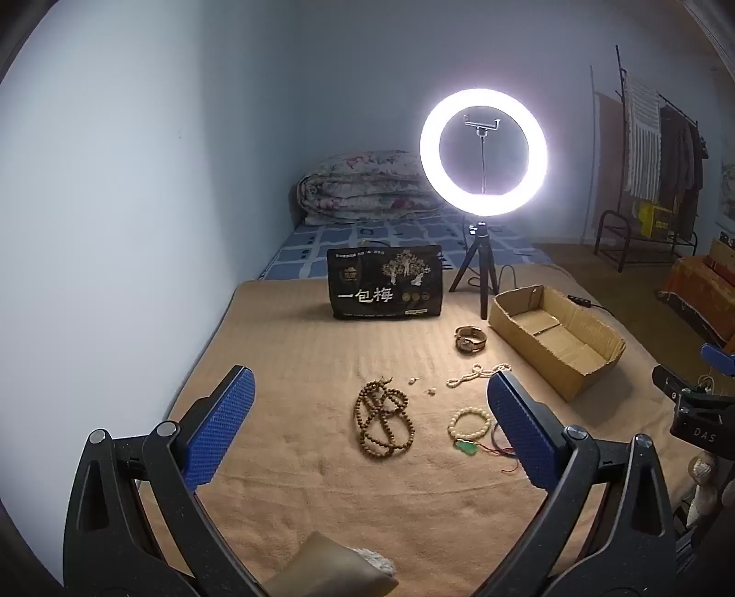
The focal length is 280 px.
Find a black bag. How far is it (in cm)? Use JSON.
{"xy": [371, 280], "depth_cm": 57.7}
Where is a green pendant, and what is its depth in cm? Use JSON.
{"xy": [465, 446], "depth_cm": 31.8}
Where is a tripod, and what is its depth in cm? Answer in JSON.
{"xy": [481, 243], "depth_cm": 56.8}
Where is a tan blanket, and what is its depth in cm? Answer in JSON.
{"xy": [445, 513], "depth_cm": 24.0}
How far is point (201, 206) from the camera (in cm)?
53.7
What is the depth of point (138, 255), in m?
0.346
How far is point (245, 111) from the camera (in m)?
0.705
